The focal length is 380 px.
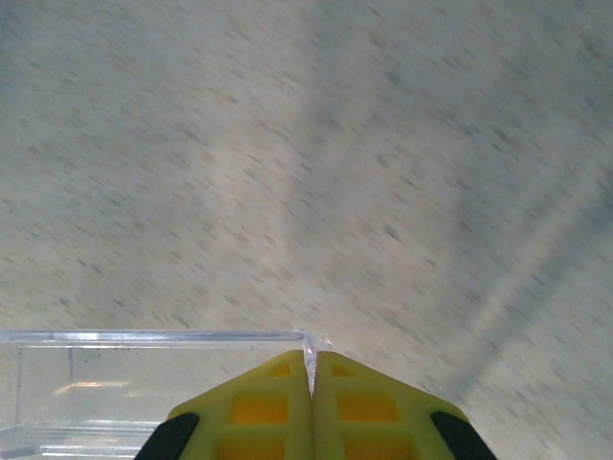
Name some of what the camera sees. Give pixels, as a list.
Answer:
- clear plastic tray (116, 384)

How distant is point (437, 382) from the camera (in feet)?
0.513

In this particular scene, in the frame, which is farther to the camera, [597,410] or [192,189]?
[192,189]

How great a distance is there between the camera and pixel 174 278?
19.4cm

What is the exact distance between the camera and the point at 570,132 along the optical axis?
0.470ft

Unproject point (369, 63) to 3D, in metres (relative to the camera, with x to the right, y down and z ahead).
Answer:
(0.027, -0.076, 0.166)

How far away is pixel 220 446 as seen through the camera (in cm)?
5.7

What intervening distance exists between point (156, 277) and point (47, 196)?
9.0cm

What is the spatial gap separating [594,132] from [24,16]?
30.8 cm

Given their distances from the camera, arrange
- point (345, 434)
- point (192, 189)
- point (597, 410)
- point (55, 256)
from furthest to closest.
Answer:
point (55, 256) > point (192, 189) > point (597, 410) > point (345, 434)

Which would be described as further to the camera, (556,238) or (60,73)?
(60,73)

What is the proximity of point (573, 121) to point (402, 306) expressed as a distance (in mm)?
98

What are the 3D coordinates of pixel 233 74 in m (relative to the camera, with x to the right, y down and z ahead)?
(-0.037, -0.079, 0.185)

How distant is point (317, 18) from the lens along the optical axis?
0.567ft

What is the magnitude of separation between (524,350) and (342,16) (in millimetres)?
163

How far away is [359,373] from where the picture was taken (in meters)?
0.078

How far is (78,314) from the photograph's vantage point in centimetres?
21.2

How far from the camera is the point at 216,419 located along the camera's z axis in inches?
2.43
